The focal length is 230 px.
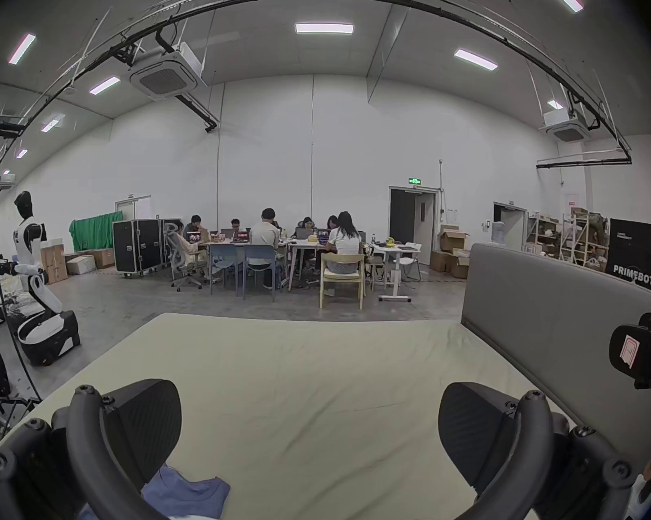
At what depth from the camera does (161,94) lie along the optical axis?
2.407m

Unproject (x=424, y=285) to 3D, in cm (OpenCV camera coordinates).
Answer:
(192.9, 48.5, 423.9)

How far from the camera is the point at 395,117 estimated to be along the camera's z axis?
5.526m

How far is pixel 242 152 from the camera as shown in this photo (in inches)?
217.28

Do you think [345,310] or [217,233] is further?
[217,233]

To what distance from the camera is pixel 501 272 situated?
0.970 metres

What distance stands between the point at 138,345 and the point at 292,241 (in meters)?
3.095

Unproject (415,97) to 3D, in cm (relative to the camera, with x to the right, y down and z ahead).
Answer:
(267.9, -477.9, 541.9)

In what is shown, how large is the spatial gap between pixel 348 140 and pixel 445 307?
4758 millimetres

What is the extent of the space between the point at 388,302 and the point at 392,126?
5.004 meters

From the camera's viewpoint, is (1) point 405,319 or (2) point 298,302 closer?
(1) point 405,319

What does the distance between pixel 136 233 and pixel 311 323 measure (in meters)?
4.775

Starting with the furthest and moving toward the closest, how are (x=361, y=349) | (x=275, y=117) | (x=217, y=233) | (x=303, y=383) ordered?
(x=275, y=117)
(x=217, y=233)
(x=361, y=349)
(x=303, y=383)

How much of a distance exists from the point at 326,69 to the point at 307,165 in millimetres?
2972

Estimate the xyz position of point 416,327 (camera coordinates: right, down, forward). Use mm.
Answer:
(543, 394, 1265)

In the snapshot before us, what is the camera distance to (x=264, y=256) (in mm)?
3041

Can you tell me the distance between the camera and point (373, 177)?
5784 millimetres

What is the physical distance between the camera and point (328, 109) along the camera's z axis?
543.7 cm

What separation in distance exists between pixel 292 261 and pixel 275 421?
3.071m

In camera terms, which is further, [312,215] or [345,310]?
[312,215]

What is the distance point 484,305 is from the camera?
1.086 m

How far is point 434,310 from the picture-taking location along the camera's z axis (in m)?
2.887

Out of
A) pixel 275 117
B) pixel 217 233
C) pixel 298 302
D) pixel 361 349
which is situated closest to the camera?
pixel 361 349
